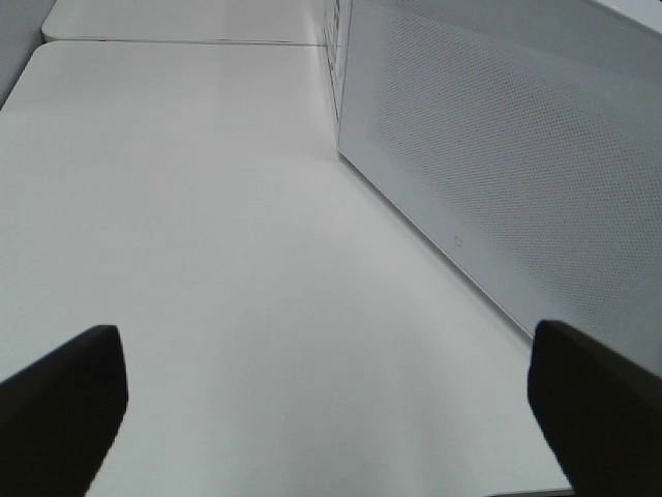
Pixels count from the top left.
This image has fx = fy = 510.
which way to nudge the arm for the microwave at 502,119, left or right Pretty sure it's right.
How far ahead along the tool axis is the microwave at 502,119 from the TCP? 240 millimetres forward.
